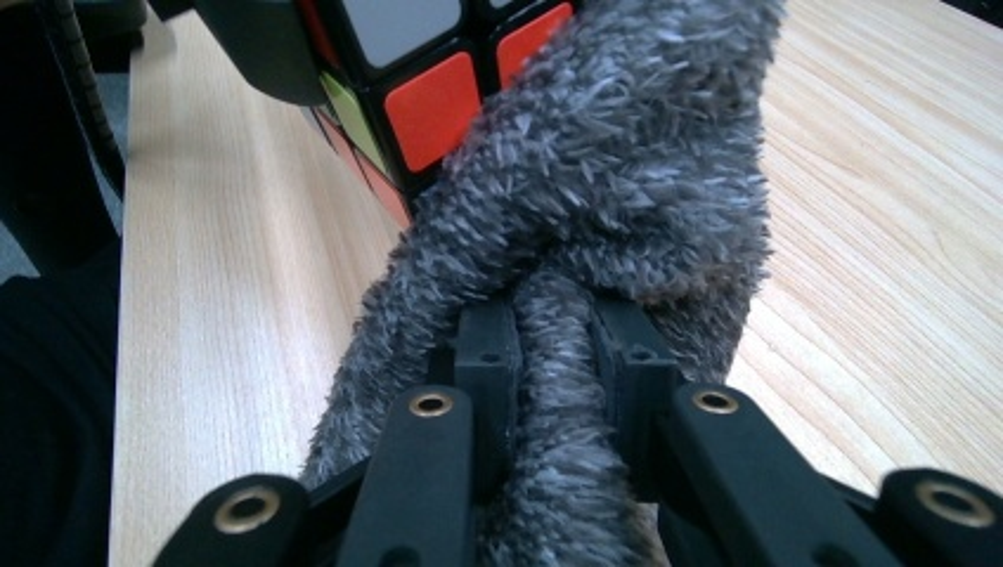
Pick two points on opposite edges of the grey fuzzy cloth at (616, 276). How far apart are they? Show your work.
Actual size ≈ 7.1 cm
Opposite edges: (414, 202), (744, 324)
Apparent size = √((744 - 414)² + (324 - 202)²) = 352 px
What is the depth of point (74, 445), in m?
0.20
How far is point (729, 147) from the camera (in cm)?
9.1
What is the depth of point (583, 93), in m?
0.08
